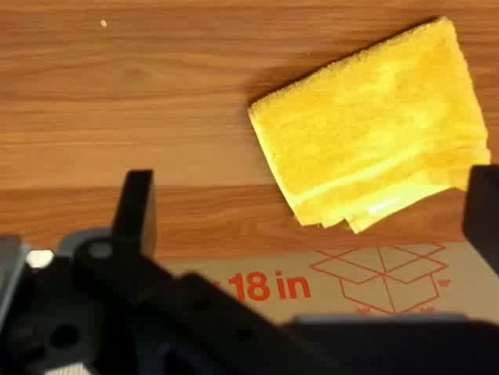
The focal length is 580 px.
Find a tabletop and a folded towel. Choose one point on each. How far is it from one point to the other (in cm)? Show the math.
Tabletop: at (41, 105), depth ≈ 48.7 cm
Folded towel: at (377, 126), depth ≈ 50.7 cm
Difference across the image ≈ 29.0 cm
Depth difference = 50.7 - 48.7 = 2.0 cm
Distance = √(difference across the image² + depth difference²) = √(29.0² + 2.0²) = 29.1 cm
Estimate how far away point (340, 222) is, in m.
0.59
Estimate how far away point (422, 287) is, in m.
0.58
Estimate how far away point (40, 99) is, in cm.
48.4
